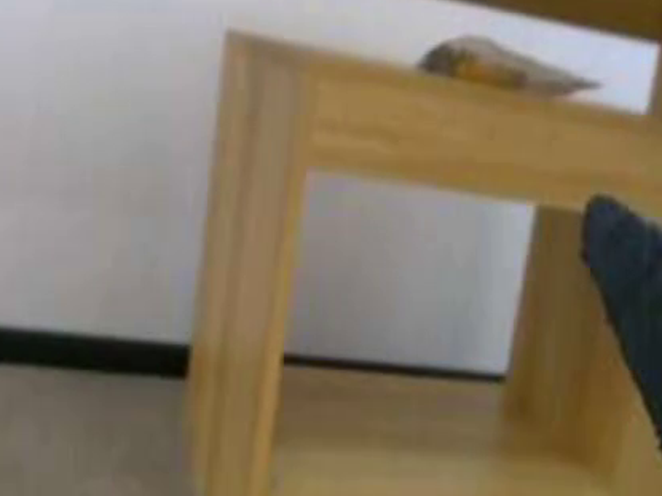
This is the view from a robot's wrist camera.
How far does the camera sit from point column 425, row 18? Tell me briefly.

The range from the camera to point column 425, row 18 is 149.4cm.

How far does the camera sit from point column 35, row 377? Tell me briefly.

The range from the camera to point column 35, row 377 is 130.7cm.

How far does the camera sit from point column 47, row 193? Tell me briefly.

The range from the camera to point column 47, row 193 is 129.6cm.

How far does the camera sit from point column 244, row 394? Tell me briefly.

The range from the camera to point column 244, row 394 is 96.2cm.

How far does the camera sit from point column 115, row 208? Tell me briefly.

The range from the camera to point column 115, row 208 is 134.4cm.

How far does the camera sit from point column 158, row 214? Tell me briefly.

The range from the camera to point column 158, row 214 is 137.4cm.

